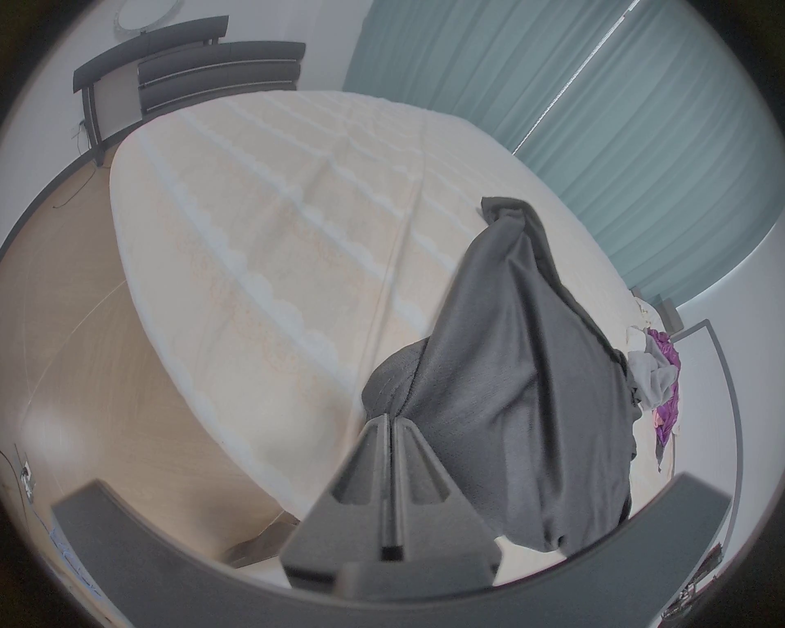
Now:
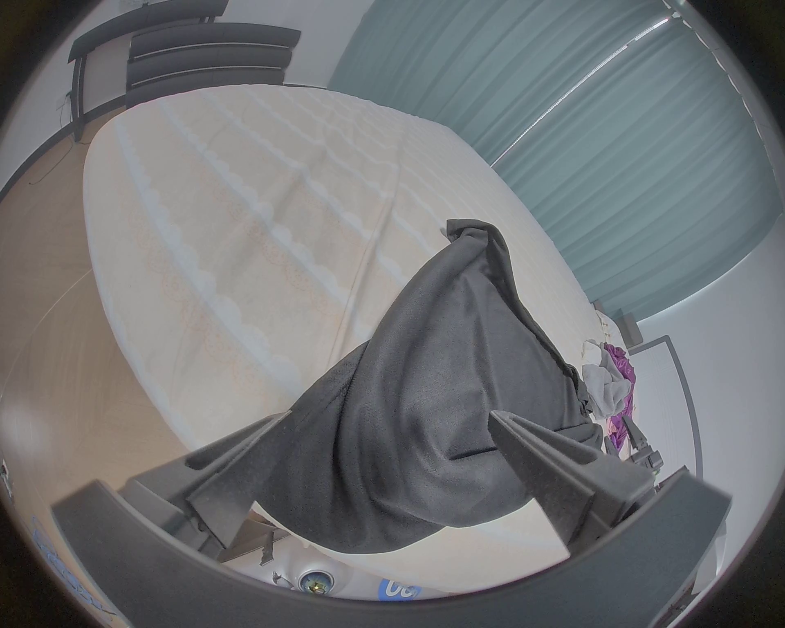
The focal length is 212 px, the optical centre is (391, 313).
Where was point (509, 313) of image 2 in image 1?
[552, 294]
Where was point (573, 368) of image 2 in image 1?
[621, 354]
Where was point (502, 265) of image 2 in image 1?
[540, 244]
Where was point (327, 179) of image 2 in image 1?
[354, 165]
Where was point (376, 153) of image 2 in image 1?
[399, 142]
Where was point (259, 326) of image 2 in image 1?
[291, 301]
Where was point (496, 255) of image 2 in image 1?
[534, 235]
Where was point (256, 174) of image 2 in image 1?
[282, 163]
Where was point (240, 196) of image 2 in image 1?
[268, 182]
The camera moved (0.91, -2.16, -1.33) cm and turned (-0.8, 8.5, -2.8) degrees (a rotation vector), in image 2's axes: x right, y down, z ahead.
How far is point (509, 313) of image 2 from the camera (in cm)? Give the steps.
Same point in image 1: (552, 294)
Lens distortion: too large to triangulate
Depth by eye ≈ 30.4 cm
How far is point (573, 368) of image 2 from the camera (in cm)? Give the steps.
Same point in image 1: (621, 354)
Lens distortion: too large to triangulate
Depth by eye ≈ 34.1 cm
